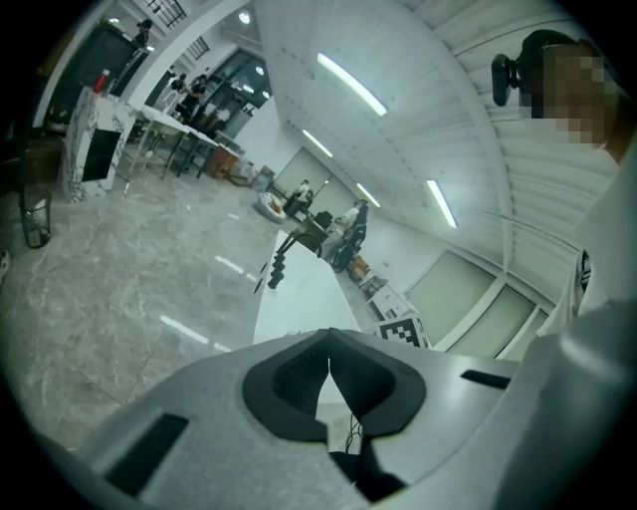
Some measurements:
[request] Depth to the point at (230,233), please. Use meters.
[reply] 1.88 m
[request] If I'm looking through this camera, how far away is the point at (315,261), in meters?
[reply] 1.60 m
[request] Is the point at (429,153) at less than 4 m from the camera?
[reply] Yep
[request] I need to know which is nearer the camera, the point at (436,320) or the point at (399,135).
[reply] The point at (399,135)
